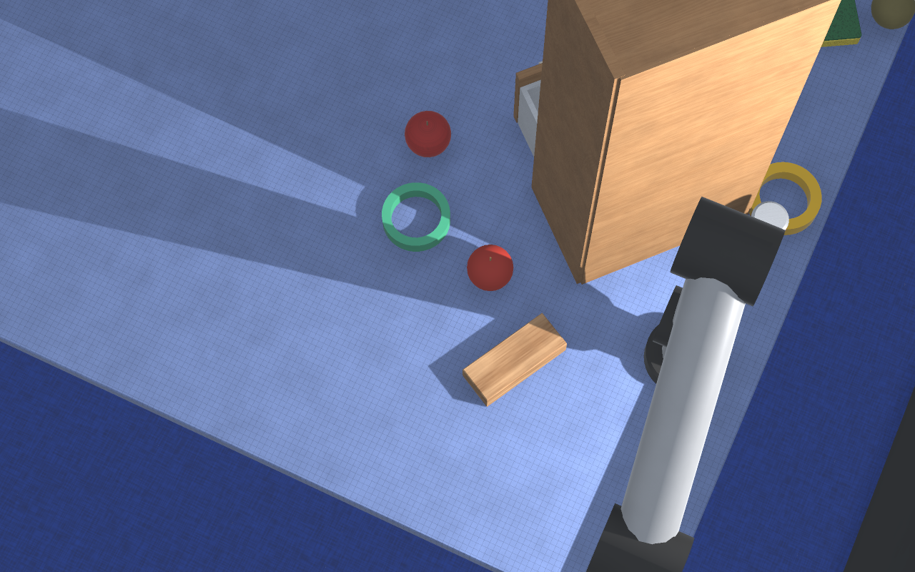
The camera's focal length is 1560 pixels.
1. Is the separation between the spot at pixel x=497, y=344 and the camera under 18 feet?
Yes
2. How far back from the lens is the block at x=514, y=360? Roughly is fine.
7 feet
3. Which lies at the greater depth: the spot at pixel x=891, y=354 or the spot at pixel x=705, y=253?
The spot at pixel x=891, y=354
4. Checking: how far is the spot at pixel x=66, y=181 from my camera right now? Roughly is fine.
8 feet
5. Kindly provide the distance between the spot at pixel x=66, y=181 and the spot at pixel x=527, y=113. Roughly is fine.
2 feet
